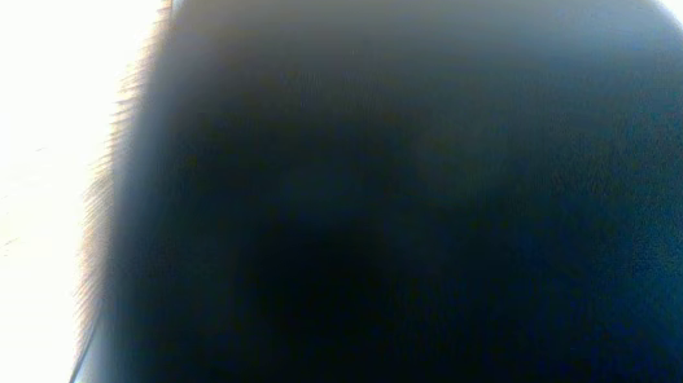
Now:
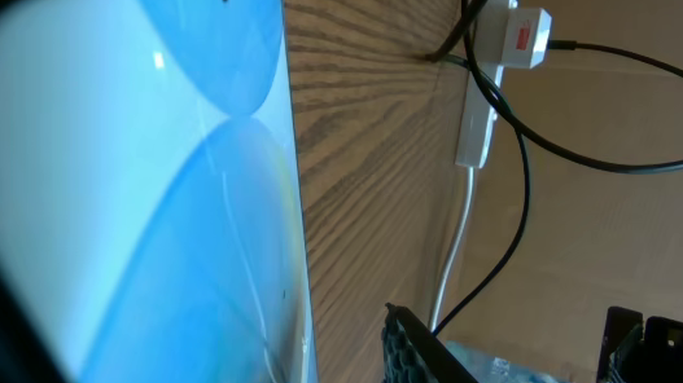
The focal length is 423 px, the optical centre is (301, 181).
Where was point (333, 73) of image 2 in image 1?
out of view
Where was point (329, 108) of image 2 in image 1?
out of view
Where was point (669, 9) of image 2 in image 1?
out of view
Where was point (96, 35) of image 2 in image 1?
out of view
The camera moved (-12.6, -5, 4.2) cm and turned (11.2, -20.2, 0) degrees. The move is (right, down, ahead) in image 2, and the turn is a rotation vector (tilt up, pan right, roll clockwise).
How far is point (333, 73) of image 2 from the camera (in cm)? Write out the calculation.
Same point in image 1: out of view, so can't triangulate
Depth ≈ 12.1 cm
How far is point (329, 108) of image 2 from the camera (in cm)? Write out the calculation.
Same point in image 1: out of view, so can't triangulate
Depth ≈ 12.3 cm
